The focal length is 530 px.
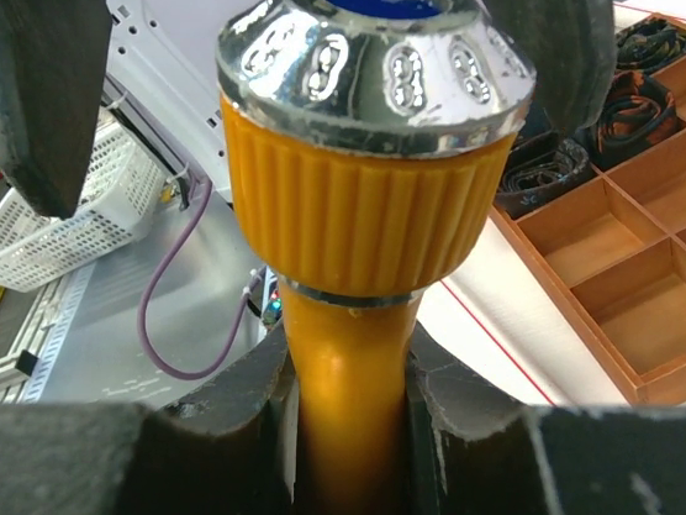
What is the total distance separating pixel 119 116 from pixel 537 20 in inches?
31.08

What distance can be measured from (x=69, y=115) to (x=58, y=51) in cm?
1.1

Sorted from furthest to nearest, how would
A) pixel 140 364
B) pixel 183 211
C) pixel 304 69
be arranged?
pixel 183 211, pixel 140 364, pixel 304 69

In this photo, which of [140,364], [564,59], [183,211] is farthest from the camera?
[183,211]

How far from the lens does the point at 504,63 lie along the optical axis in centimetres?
6.6

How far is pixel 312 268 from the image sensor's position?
0.071 m

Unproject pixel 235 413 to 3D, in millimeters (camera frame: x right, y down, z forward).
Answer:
(-15, 21, 73)

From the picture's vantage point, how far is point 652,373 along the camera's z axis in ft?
1.071

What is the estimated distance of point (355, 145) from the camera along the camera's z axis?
0.058 metres

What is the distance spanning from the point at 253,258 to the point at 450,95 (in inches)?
25.08

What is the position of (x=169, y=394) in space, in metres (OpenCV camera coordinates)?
(-0.191, 0.151, 0.595)

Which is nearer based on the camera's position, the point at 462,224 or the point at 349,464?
the point at 462,224

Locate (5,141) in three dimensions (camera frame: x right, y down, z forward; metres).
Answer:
(-0.046, -0.016, 0.073)

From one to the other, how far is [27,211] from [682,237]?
3.502 ft

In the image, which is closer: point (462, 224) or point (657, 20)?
point (462, 224)

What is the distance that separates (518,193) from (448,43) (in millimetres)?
408

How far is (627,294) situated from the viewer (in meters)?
0.402

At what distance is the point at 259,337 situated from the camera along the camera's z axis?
0.585 metres

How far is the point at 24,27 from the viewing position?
0.253 ft

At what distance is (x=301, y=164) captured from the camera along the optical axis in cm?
6.1

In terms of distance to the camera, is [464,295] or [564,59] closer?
[564,59]

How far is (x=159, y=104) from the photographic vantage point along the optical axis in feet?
1.454

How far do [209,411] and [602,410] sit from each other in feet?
0.173
